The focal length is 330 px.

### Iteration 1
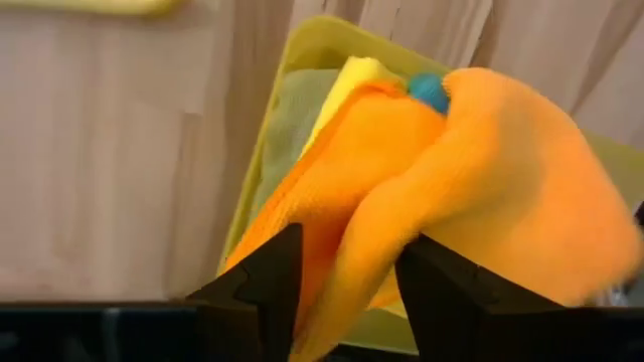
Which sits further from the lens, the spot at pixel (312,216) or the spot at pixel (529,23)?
the spot at pixel (529,23)
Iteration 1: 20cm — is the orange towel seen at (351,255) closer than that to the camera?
yes
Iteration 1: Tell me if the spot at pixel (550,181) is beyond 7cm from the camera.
yes

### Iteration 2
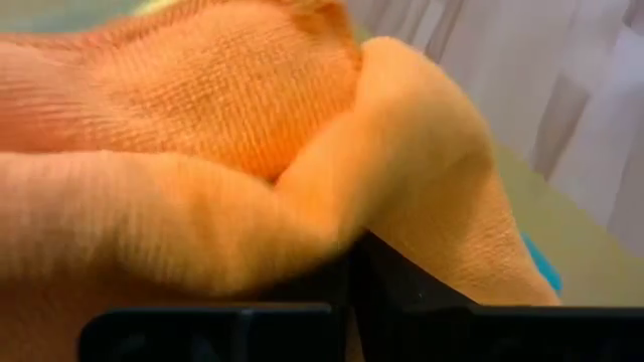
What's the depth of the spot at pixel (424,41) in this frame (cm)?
18.9cm
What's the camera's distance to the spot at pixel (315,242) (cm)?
7.7cm
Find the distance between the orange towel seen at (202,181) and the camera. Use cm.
8.0cm
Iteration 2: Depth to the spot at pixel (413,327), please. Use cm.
5.2cm
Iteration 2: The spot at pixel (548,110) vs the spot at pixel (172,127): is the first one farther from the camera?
yes

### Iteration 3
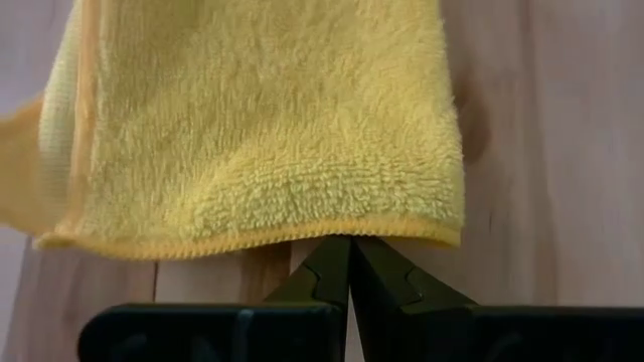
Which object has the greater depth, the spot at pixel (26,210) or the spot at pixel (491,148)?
the spot at pixel (491,148)

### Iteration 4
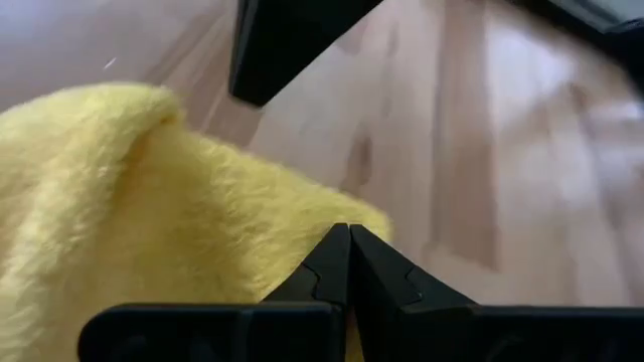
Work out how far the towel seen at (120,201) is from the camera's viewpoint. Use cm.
9.9cm
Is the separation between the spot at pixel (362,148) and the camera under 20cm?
yes
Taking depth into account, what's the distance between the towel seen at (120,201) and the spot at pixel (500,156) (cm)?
20.1cm
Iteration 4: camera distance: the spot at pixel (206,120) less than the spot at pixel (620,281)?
yes
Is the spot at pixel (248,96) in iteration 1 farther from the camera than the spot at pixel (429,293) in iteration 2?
yes

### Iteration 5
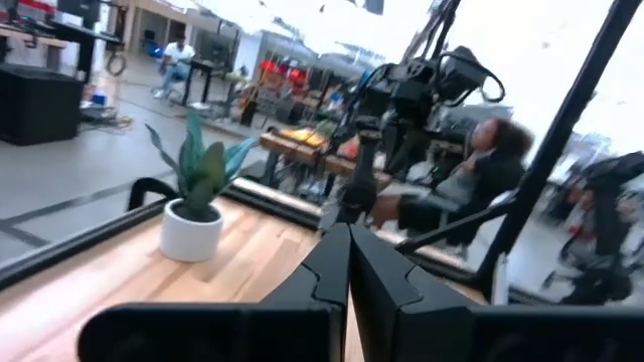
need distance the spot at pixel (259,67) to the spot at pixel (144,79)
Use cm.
200.2cm
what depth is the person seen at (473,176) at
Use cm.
49.4cm
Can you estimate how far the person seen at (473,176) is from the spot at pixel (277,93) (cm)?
465.7cm
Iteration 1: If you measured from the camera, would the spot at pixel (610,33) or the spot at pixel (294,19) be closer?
the spot at pixel (294,19)
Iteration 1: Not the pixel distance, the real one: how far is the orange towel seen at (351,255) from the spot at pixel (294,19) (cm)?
17.4cm
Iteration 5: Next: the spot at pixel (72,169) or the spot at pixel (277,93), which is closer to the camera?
the spot at pixel (72,169)
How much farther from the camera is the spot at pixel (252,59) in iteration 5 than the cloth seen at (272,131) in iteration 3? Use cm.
473.2cm
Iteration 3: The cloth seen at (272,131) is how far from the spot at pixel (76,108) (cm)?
6.1cm
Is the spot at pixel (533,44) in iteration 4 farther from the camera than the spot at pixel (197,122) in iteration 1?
yes
